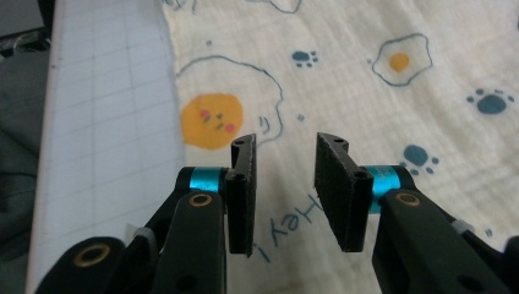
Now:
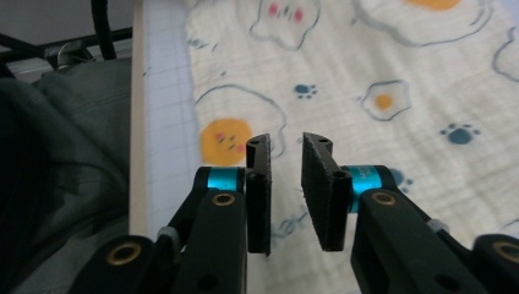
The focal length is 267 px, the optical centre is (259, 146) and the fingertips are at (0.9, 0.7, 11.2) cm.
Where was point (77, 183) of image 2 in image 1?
[6, 196]
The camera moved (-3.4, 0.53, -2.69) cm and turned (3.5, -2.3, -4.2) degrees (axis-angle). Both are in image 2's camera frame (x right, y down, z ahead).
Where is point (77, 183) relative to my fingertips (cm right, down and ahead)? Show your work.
Same point in image 1: (6, 196)
Lens distortion: small
Corrected for the turn = (6, 196) rotated by (-3.5, 2.3, 4.2) degrees = (20, 193)
Shift in x = 20 - 77 = -57 px
Pixels from centre = 20 - 259 = -239 px
Depth = (focal length * move right - pixels from centre * move ahead) / shift = (267 * (-3.4) - (-239) * (-2.69)) / (-57) = (-907.8 - 642.91) / (-57) = -1550.71 / (-57) = 27.2 cm
Right of the camera: about -18.7 cm
Down from the camera: about 3.8 cm
From the fingertips = (right, down, depth) - fingertips = (-18.7, 3.8, 27.2) - (0.9, 0.7, 11.2) = (-19.6, 3.1, 16.0) cm
Between the fingers? no
